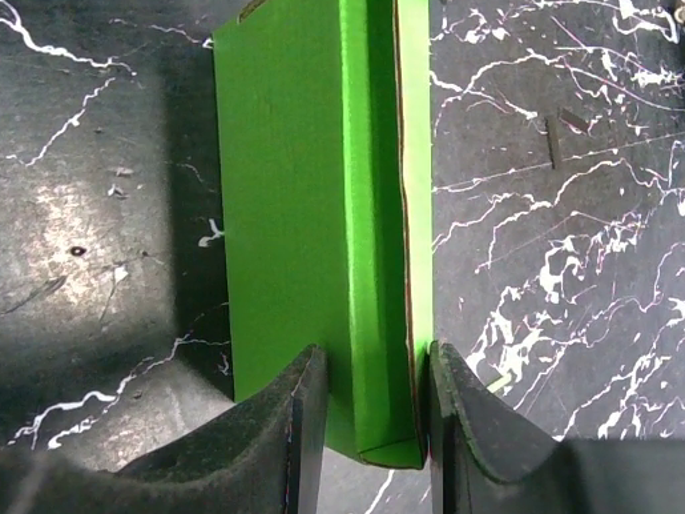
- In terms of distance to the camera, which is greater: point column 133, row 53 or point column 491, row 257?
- Point column 491, row 257.
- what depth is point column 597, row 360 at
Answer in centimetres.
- 34.8 cm.
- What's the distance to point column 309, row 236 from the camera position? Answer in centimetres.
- 15.2 cm.
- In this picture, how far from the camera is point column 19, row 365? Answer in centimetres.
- 16.8 cm.
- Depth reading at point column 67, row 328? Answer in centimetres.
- 17.5 cm.
